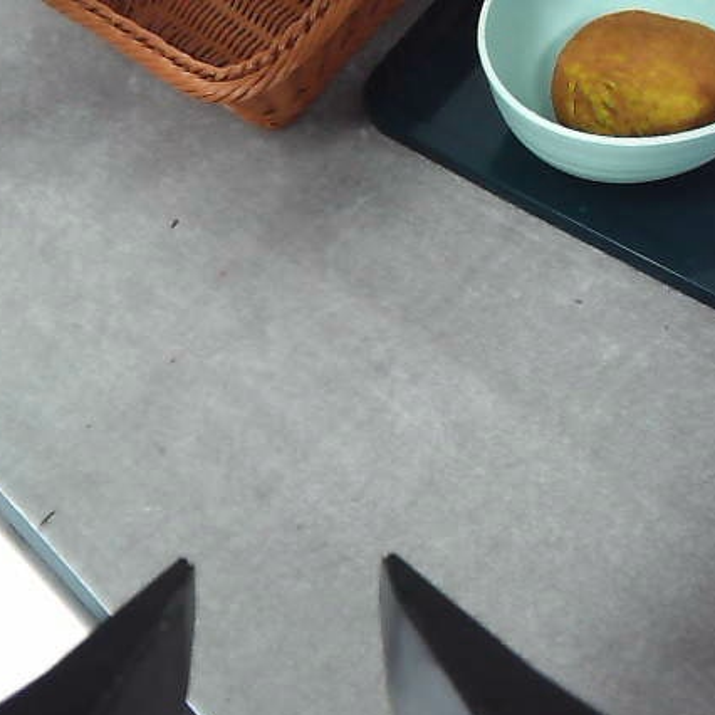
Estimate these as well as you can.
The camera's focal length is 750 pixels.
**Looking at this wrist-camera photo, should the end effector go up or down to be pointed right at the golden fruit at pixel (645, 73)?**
Move the hand up.

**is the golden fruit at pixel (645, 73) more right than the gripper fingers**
yes

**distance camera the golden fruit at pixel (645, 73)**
Close to 29.1 cm.

